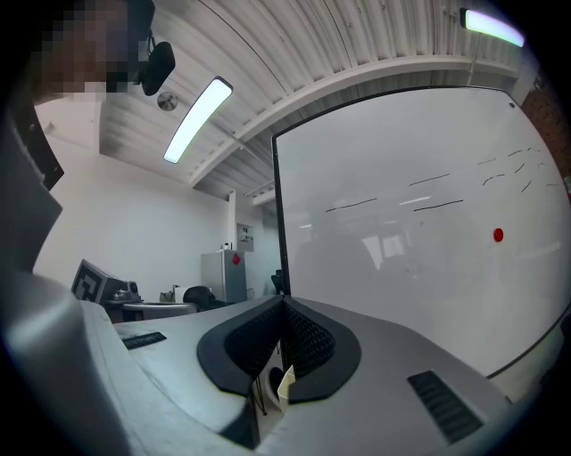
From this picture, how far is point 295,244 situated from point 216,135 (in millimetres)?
2306

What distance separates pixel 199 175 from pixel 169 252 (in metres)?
1.530

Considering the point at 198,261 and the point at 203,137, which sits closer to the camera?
the point at 203,137

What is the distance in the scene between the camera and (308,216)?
381 millimetres

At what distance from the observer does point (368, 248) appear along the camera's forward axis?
0.939 ft

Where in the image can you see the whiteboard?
(419, 293)

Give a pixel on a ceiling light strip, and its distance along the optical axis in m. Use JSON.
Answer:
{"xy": [198, 118], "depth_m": 1.027}

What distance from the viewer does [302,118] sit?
5.417 feet

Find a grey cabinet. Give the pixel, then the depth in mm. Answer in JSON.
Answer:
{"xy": [223, 266], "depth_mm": 2119}

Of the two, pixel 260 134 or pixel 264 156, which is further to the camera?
pixel 264 156

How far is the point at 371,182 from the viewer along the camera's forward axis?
12.18 inches

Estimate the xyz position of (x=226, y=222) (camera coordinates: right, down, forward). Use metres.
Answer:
(-1.453, -0.121, 3.165)

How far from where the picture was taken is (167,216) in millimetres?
2050

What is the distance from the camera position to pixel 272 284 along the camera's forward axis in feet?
11.934

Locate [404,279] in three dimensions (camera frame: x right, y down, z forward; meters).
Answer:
(0.265, 0.116, 0.232)

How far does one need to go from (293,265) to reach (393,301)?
0.264 m

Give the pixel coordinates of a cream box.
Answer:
(286,382)

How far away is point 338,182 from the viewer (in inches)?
13.99

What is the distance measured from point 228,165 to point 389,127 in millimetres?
2749

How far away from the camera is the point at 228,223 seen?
320.3 cm

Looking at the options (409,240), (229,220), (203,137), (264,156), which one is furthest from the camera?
(229,220)
